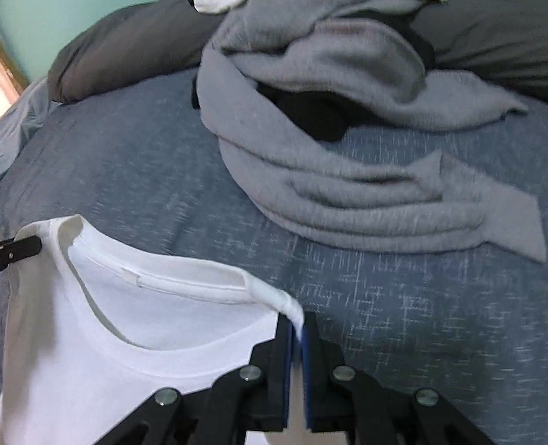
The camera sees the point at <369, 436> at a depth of 4.5 centimeters.
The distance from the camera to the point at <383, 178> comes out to 19.8 centimeters.
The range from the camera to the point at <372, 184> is 19.9 centimeters.
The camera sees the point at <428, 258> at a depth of 17.5 centimeters.
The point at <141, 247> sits 23.6 centimeters from the camera.
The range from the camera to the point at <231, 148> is 26.9 centimeters.
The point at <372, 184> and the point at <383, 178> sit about 1.0 centimeters from each other.
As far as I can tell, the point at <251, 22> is 31.2 centimeters from the camera.
